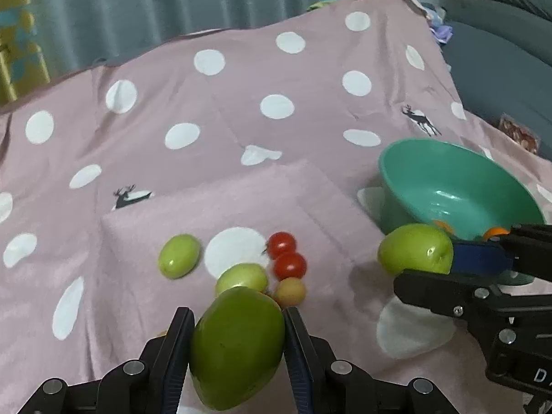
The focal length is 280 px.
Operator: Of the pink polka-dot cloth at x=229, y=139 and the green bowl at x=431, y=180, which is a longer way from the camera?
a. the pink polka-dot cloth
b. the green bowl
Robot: a. the pink polka-dot cloth
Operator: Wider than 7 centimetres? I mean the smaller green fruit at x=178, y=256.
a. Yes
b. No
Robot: b. No
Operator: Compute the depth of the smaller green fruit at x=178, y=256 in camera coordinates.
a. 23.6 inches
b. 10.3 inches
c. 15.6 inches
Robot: b. 10.3 inches
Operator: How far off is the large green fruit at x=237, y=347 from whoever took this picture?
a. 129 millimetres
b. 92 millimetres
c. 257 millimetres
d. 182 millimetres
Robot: b. 92 millimetres
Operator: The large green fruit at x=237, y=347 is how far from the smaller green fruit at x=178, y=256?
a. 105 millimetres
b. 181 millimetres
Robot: b. 181 millimetres
